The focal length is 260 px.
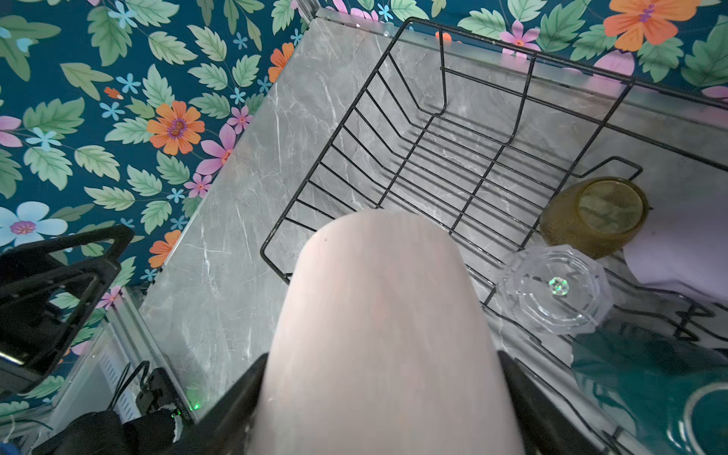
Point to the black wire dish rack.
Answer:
[433, 129]

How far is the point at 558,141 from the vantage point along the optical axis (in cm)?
33.5

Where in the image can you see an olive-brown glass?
[590,216]

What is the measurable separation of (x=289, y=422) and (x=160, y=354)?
0.615 meters

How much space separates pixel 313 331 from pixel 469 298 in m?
0.052

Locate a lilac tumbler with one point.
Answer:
(685, 252)

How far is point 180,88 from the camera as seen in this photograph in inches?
19.52

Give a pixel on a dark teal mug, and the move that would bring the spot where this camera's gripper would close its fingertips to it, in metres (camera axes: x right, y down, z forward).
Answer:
(650,374), offset (0.177, 0.045, 0.072)

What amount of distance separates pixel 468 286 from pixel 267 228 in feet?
1.474

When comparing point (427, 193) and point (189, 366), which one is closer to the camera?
point (427, 193)

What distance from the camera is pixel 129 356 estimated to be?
509 millimetres

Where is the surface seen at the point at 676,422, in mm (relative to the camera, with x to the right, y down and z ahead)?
(173, 113, 149)

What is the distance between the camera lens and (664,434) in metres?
0.153

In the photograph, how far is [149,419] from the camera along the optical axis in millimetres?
392

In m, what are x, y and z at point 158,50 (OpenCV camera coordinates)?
(-0.394, -0.280, 0.449)

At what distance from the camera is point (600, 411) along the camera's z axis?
0.262 metres

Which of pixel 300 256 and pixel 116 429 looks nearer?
pixel 300 256

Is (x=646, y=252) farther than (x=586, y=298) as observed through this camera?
Yes

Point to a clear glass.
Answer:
(556, 291)

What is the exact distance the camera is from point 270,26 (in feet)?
1.860

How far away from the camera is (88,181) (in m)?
0.455

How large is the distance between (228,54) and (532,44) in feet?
1.868

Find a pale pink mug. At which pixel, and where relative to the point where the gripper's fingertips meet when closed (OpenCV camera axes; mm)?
(378, 314), offset (1, -26, -24)
